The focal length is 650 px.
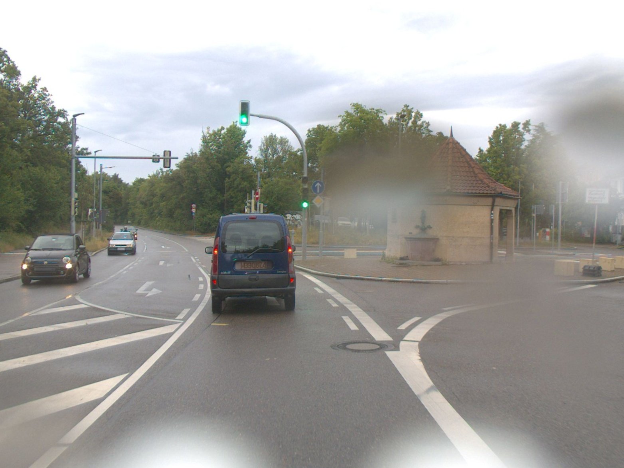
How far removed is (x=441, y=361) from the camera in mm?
7828

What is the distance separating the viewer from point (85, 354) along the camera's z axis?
329 inches

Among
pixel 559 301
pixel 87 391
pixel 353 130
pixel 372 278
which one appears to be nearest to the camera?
pixel 87 391

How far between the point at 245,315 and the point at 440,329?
3.67 m

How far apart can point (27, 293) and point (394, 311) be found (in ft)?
32.8

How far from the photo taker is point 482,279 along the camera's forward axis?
62.1 ft

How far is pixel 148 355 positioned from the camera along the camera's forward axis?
8163 millimetres

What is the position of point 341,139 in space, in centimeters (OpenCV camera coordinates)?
(261, -799, 5699)

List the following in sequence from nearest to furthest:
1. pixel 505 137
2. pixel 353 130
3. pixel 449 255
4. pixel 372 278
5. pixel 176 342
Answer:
pixel 176 342
pixel 372 278
pixel 449 255
pixel 505 137
pixel 353 130

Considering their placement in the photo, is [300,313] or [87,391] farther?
[300,313]

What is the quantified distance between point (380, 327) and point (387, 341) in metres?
1.36

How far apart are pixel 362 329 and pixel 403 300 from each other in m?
4.30

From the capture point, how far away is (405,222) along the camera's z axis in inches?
999

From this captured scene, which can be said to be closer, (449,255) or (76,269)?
(76,269)

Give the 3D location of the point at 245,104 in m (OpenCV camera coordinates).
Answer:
(-2.95, -5.42, 28.38)

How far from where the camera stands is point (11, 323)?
36.8ft

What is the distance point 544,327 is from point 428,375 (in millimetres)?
4877

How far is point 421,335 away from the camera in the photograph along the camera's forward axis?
9.59m

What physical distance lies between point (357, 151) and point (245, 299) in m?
49.2

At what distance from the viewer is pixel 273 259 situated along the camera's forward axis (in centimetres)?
1151

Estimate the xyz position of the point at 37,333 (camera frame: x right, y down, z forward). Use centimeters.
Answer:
(-433, 149, 1021)

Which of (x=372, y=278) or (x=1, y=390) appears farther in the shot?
(x=372, y=278)

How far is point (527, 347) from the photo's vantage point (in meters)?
8.93
